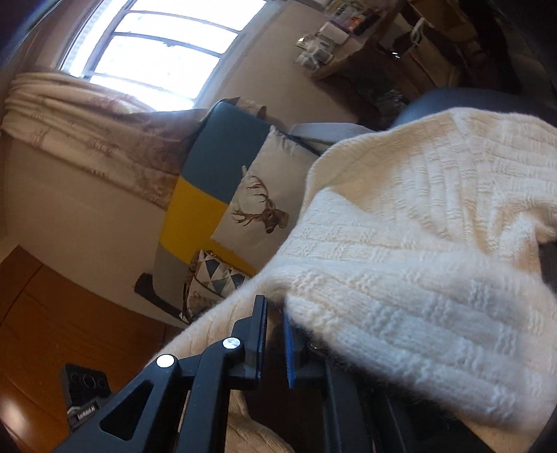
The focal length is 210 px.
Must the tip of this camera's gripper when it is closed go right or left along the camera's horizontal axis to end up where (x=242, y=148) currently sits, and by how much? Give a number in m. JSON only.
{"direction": "left", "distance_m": 0.123}

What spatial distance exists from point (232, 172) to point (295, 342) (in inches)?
29.87

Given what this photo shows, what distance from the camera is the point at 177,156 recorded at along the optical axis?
788 millimetres

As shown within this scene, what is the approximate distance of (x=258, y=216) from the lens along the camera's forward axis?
722mm

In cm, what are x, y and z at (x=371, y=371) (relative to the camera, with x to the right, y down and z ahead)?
(3.5, 4.8, 6.3)

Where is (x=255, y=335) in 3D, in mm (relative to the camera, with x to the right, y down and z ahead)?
(-8, 39, 84)

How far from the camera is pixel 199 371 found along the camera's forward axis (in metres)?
0.061

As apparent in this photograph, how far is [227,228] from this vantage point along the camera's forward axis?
777 millimetres

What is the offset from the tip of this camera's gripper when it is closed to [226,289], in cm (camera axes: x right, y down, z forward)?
(-19.9, 15.6, 70.9)

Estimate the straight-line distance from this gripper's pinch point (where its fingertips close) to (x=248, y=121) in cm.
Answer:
75.1

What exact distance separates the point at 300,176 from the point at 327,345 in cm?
63.2

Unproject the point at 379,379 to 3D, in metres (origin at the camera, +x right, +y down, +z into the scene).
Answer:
(0.039, 0.051, 0.060)

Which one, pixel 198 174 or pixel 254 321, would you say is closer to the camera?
pixel 254 321

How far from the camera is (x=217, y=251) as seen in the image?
2.841ft

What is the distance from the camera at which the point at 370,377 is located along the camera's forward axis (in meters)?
0.063

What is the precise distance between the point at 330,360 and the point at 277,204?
64.3 centimetres

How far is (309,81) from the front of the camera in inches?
31.48

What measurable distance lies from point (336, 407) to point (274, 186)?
0.672 meters

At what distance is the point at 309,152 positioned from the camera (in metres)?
0.635

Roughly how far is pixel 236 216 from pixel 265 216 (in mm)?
112

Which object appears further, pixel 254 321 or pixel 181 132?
pixel 181 132

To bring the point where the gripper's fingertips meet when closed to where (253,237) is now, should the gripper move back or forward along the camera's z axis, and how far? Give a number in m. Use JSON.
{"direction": "forward", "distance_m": 0.626}

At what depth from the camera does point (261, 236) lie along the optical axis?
2.446 ft

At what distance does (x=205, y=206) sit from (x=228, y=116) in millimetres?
363

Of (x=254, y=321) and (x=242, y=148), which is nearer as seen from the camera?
(x=254, y=321)
